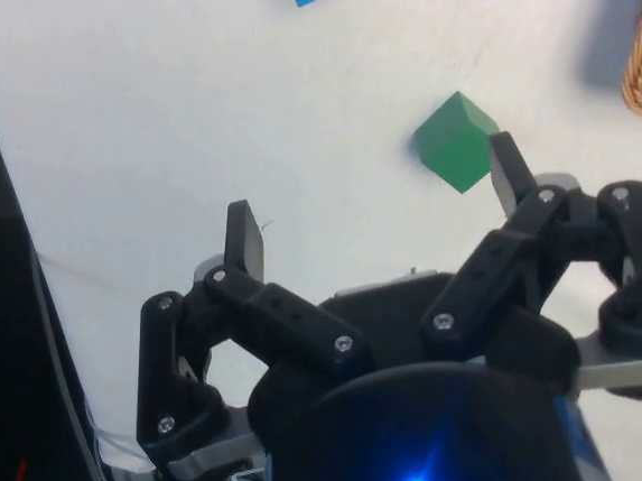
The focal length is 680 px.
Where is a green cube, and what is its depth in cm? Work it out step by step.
Position in the image: (457, 139)
Endpoints: (432, 171), (488, 115)
Span in pixels = sqrt((488 - 432)**2 + (171 - 115)**2) = 79 px
Real span ~ 6.4 cm
Depth = focal length * real span / span in pixels = 680 * 6.4 / 79 = 55.1 cm
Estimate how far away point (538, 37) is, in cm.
53.0
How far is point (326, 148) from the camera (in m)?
0.599
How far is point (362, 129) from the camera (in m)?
0.587
